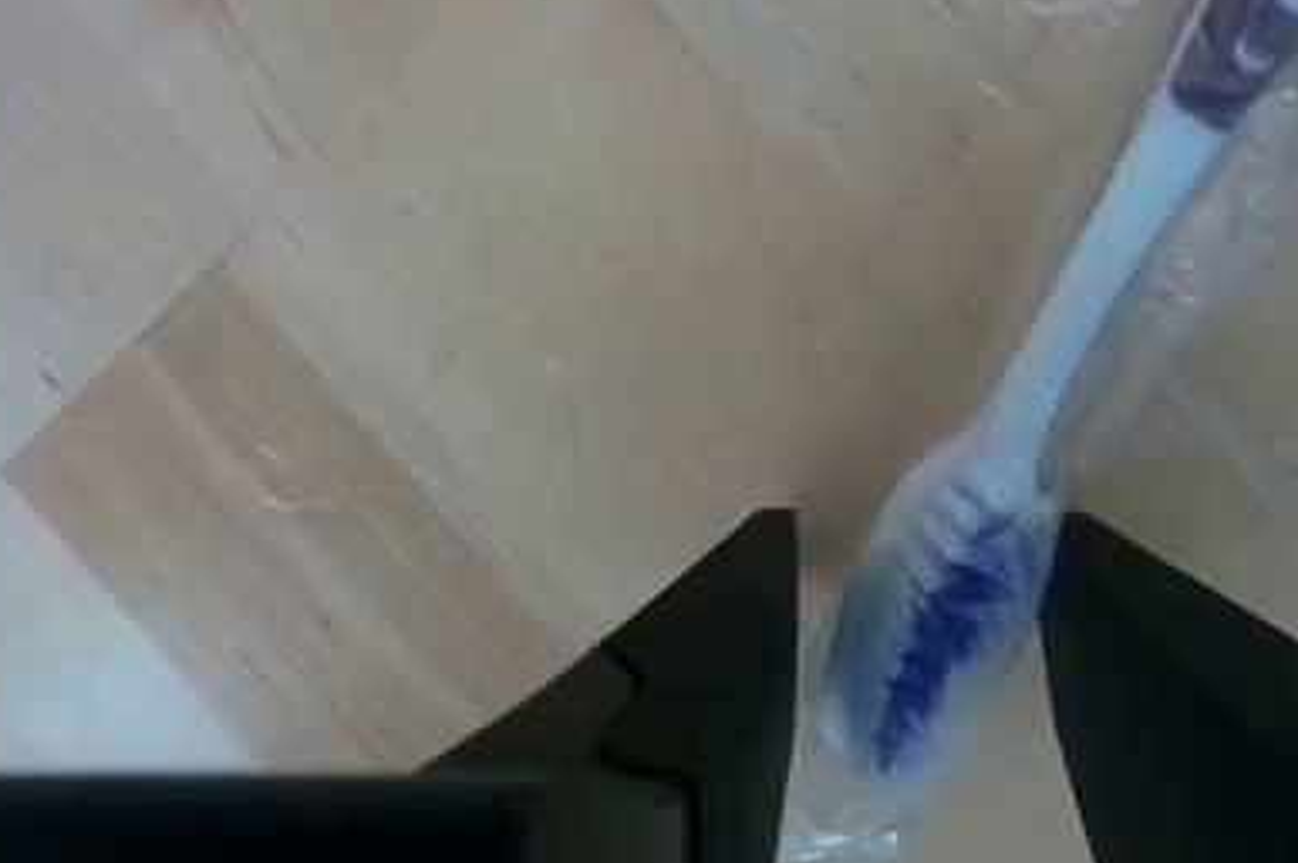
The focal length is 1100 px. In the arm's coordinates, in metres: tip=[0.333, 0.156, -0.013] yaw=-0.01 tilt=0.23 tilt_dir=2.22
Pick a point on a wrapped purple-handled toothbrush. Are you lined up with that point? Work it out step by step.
Wrapped purple-handled toothbrush: pixel (1087, 332)
Spot straight below the gripper: (920, 554)
Offset right in the image ≈ 0.015 m
Offset up in the image ≈ 0.022 m
Image right, in the arm's axes = (cos(yaw), sin(yaw)) = (cos(-0.01), sin(-0.01)) = (1.000, -0.010)
Image up, in the arm's axes = (-sin(yaw), cos(yaw)) = (0.010, 1.000)
Move = offset right × image right + offset up × image up = 0.015 × (1.000, -0.010) + 0.022 × (0.010, 1.000) = (0.015, 0.022) m
Target = tip + move = (0.333, 0.156) + (0.015, 0.022) = (0.348, 0.178) m
Length of the move = √(0.015² + 0.022²) = 0.027 m
Lined up (within 0.02 m)? 0.027 ≥ 0.02, so no
